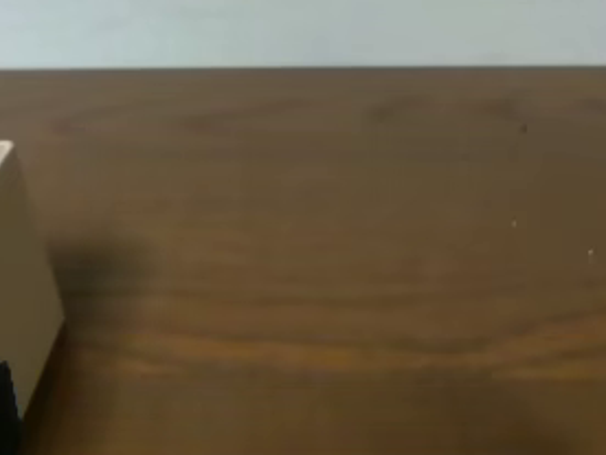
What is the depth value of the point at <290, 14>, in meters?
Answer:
0.576 meters
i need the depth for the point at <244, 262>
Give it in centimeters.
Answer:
39.6 centimeters
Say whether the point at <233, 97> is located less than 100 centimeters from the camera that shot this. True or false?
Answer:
True
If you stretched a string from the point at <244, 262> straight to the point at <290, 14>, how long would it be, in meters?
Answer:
0.266 meters
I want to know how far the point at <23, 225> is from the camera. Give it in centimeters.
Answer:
31.7 centimeters
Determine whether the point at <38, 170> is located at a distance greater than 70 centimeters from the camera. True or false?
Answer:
False
